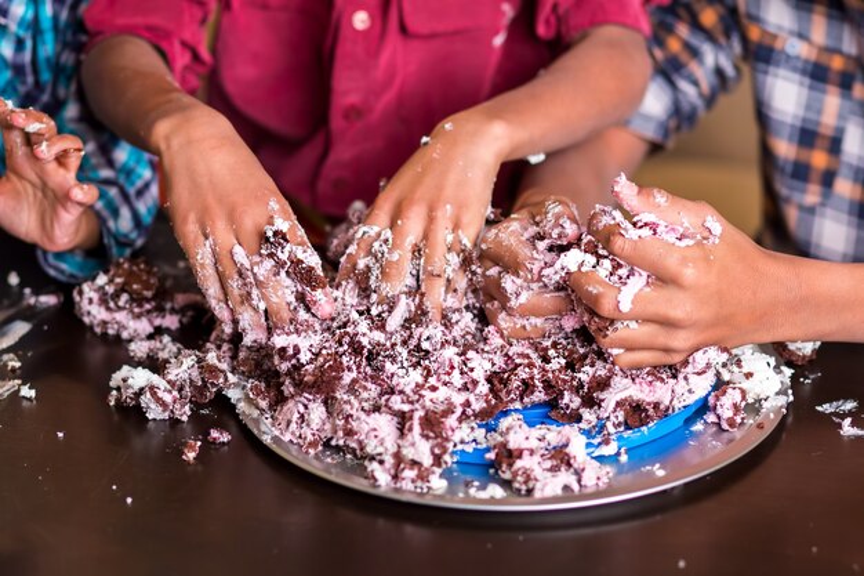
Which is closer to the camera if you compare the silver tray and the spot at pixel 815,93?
The silver tray

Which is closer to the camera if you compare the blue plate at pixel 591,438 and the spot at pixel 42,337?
The blue plate at pixel 591,438

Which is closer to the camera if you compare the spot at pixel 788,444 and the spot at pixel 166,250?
The spot at pixel 788,444

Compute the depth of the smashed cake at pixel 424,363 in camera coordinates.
99.3 centimeters

